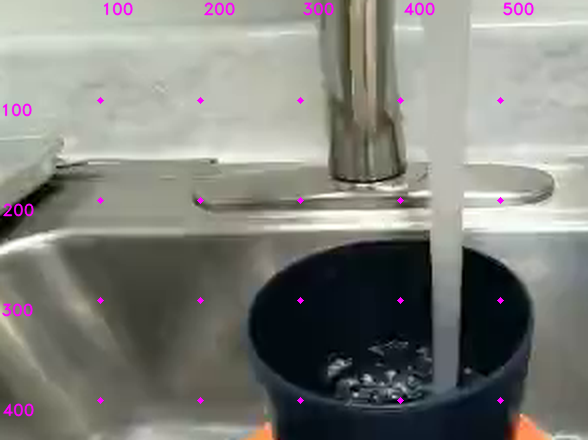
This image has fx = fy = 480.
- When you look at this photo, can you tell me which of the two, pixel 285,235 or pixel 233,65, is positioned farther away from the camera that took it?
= pixel 233,65
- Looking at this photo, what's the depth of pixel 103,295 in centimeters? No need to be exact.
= 39
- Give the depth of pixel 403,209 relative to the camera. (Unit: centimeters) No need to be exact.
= 33
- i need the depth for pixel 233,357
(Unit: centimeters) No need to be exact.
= 39
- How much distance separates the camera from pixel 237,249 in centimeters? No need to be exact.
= 36
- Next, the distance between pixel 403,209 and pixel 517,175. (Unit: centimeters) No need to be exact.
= 9
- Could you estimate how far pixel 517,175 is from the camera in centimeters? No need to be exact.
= 34
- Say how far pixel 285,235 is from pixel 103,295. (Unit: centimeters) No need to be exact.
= 15
